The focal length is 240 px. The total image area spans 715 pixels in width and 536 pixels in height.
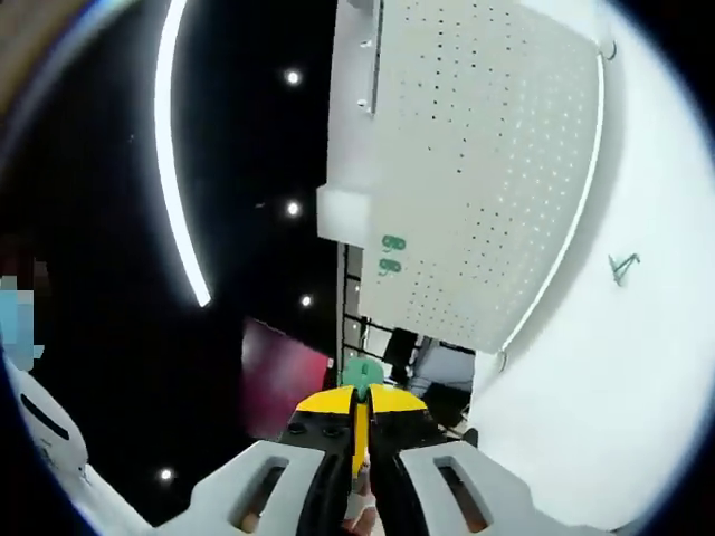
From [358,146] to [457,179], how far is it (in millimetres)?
2723

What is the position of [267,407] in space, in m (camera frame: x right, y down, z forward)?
(-0.358, 0.500, 0.752)

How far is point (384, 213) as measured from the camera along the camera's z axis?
408 mm

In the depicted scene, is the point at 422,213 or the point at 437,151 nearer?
the point at 437,151

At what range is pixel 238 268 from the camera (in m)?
2.668

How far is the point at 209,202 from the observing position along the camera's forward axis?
201.0 cm

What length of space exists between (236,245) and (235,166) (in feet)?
3.059

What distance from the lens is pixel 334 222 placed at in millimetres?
3076

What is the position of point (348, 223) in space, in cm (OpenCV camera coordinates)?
(-17.4, -67.7, 299.9)

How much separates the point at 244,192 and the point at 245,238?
1.866 feet

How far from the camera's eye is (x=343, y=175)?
2.925 meters

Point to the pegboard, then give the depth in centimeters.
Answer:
(480, 190), 31.9 centimeters

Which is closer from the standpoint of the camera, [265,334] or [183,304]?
[265,334]

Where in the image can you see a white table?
(603, 369)

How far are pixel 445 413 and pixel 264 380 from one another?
7.549ft

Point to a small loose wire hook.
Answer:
[622,266]

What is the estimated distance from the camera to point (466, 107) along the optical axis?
255mm

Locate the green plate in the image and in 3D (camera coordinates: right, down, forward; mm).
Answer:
(360, 372), at (-1, 55, 126)

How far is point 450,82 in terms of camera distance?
9.40 inches

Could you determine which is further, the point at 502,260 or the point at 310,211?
the point at 310,211

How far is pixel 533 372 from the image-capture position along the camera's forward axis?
30.4 cm
